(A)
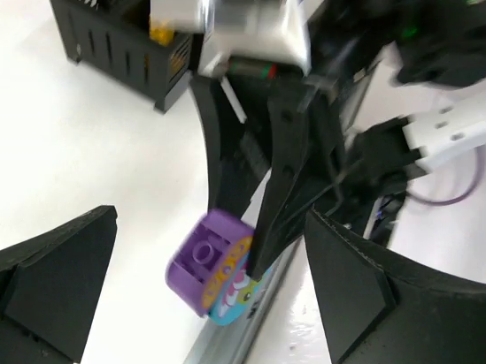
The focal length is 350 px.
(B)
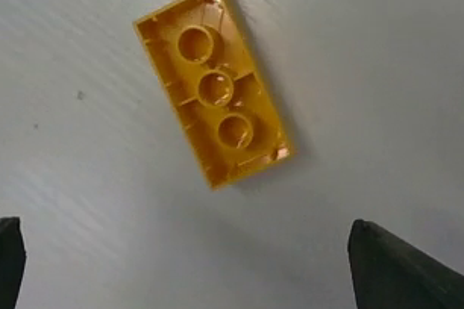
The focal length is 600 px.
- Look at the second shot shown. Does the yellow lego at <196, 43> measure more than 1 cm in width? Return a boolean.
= True
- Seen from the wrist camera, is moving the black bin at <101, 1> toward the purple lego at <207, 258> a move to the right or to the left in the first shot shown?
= right
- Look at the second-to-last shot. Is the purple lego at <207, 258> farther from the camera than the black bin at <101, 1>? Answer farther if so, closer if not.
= closer
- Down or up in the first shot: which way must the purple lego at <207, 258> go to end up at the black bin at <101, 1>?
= up
